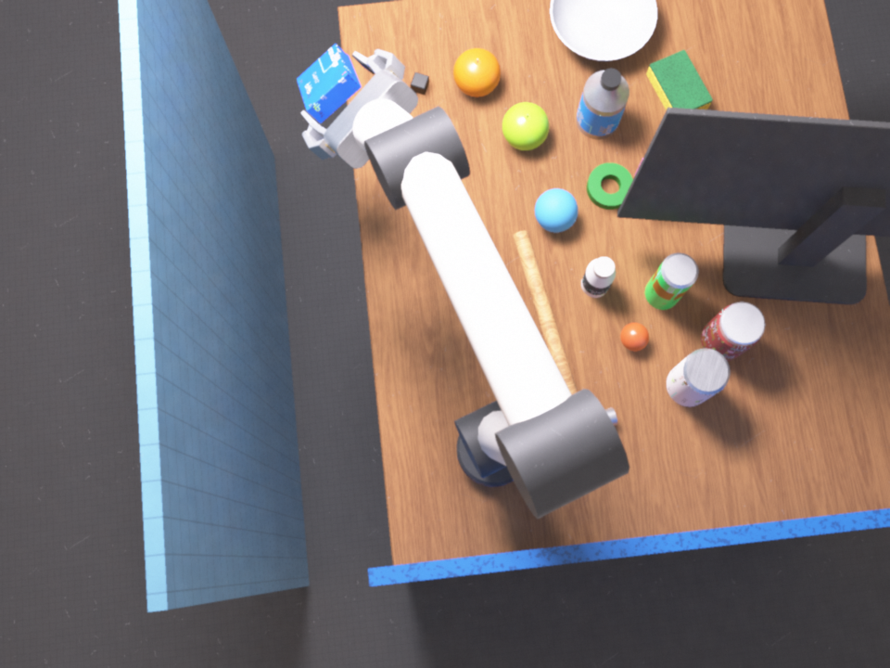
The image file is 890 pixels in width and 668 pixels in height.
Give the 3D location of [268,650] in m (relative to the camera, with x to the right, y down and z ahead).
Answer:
(-0.355, 0.637, 2.055)

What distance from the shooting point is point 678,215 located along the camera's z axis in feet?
4.866

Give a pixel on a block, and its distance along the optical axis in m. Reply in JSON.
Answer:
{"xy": [420, 83], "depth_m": 1.637}

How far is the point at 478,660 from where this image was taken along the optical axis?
2050 mm

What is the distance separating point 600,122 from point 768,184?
327 millimetres

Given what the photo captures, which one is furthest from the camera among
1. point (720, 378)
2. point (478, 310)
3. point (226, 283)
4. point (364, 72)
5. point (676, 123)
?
point (364, 72)

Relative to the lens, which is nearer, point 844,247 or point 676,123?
point 676,123

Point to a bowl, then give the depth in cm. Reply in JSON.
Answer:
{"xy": [603, 26], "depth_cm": 167.9}

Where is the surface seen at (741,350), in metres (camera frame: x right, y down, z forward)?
(0.427, 0.023, 1.474)

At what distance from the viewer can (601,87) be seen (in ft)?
4.990

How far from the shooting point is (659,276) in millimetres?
1472

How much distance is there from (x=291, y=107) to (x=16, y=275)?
707 mm

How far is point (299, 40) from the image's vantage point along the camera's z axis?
7.701 feet

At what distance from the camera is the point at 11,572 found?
2.091m

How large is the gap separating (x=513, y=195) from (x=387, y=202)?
7.82 inches

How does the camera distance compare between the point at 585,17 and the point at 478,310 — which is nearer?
the point at 478,310

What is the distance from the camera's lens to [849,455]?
1.529 meters

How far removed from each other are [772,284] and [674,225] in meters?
0.175

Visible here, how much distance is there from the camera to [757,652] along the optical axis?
205.0 cm
